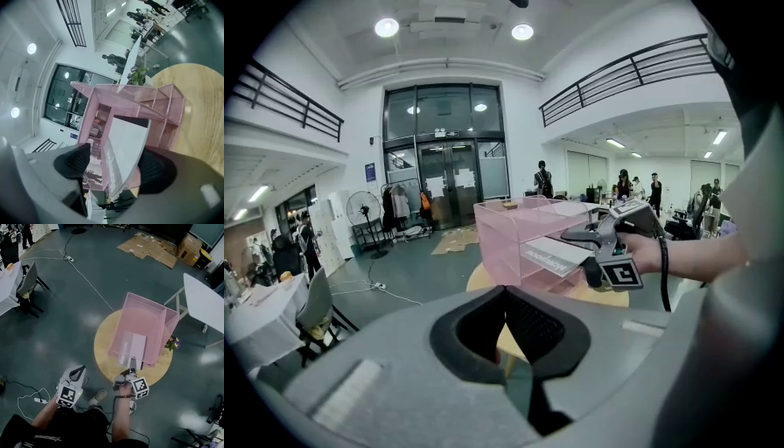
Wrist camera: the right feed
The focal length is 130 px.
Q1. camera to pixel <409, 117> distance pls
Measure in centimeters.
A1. Pixel <409, 117> sits about 258.4 centimeters away.

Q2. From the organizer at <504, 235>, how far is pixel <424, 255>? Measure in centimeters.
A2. That's roughly 268.1 centimeters.

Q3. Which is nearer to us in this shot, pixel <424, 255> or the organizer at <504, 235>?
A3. The organizer at <504, 235>, by the look of it.

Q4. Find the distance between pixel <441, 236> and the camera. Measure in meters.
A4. Somewhere near 3.140 meters.

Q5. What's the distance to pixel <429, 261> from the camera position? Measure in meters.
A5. 2.143 meters, roughly.

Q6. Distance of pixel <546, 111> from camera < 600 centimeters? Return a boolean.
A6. True

